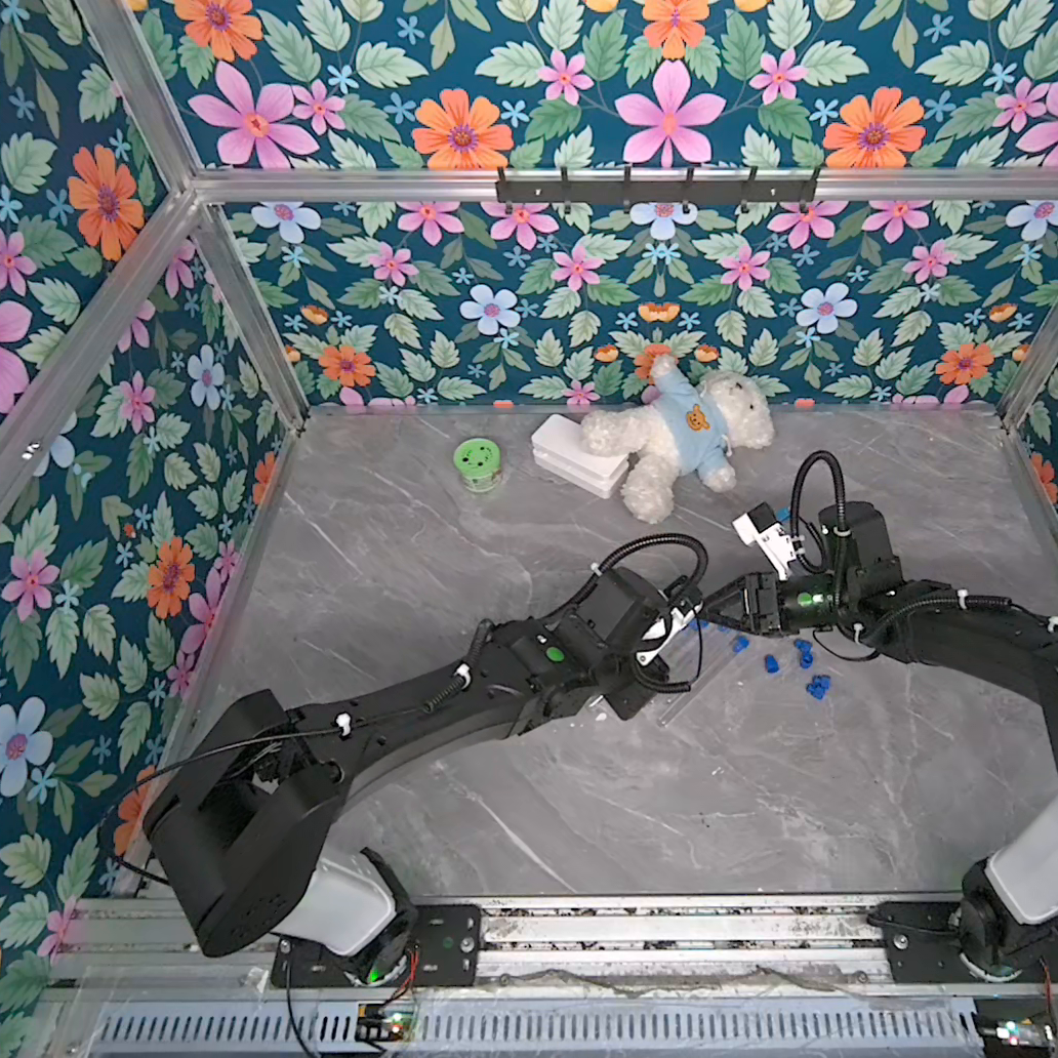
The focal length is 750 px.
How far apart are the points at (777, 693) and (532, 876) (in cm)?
35.3
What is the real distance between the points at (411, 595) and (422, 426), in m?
0.313
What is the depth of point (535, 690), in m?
0.576
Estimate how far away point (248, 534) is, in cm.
113.8
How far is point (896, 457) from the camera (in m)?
1.171
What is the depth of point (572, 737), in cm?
89.6
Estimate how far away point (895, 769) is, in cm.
87.1
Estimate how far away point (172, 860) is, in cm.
44.3
